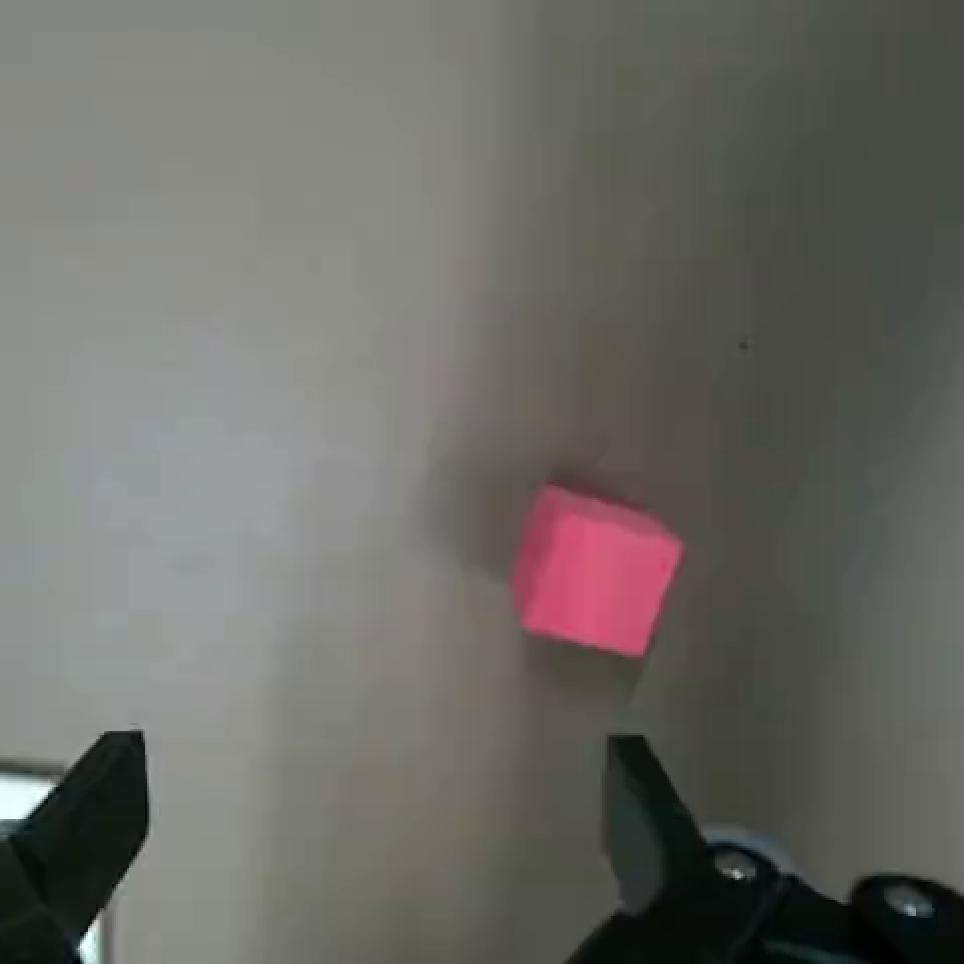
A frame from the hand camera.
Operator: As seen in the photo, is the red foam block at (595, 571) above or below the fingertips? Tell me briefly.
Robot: The red foam block at (595, 571) appears above the fingertips in the photo.
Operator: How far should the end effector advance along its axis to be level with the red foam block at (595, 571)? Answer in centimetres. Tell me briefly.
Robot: The axial distance from the jaws to the red foam block at (595, 571) is 20 cm.
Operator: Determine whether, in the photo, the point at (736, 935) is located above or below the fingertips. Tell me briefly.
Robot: The point at (736, 935) appears below the fingertips in the photo.
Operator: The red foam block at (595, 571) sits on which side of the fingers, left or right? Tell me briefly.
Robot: Measured against the claw, the red foam block at (595, 571) lies right.
